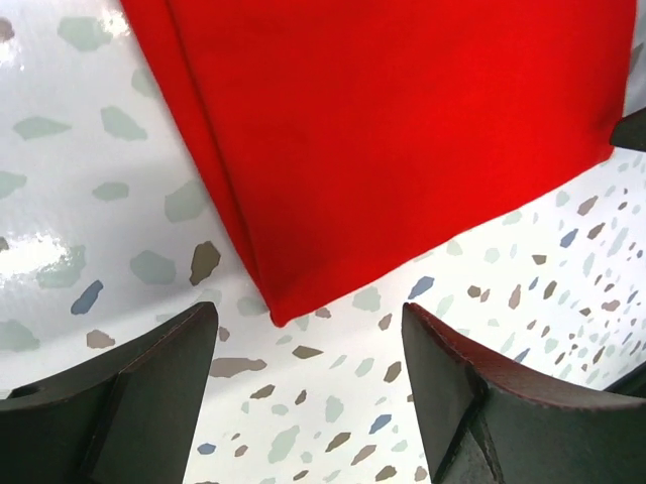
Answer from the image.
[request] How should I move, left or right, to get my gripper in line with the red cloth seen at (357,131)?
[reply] Right.
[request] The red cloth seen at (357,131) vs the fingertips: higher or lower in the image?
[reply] Higher.
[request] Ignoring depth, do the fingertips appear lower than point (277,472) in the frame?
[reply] No.
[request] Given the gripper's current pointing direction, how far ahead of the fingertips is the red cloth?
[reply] 6.8 centimeters.
